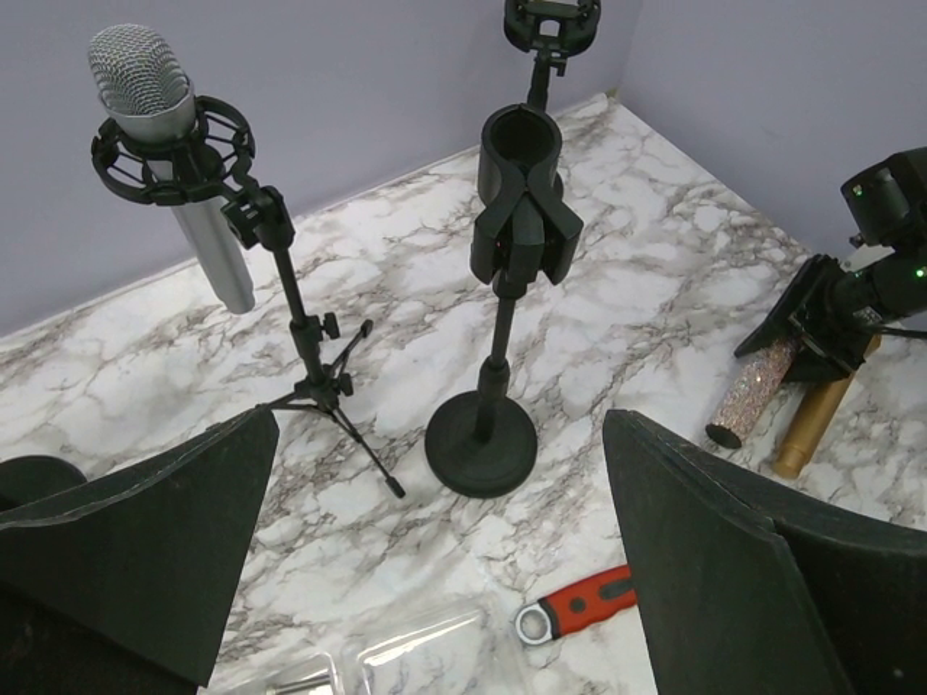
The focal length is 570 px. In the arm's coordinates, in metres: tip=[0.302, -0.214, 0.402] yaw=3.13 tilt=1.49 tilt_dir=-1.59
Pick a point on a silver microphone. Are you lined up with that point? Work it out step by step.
Silver microphone: at (142, 80)
Spot straight below the gripper: (428, 645)
Error right in the image ≈ -0.166 m
Error up in the image ≈ 0.223 m
Image right, in the arm's axes = (cos(yaw), sin(yaw)) = (cos(3.13), sin(3.13)) = (-1.000, 0.012)
Image up, in the arm's axes = (-sin(yaw), cos(yaw)) = (-0.012, -1.000)
Move = error right × image right + error up × image up = -0.166 × (-1.000, 0.012) + 0.223 × (-0.012, -1.000) = (0.163, -0.225) m
Goal = tip + move = (0.302, -0.214) + (0.163, -0.225) = (0.465, -0.439) m
Distance to move = √(0.163² + (-0.225)²) = 0.278 m
Lined up (within 0.02 m)? 0.278 ≥ 0.02, so no
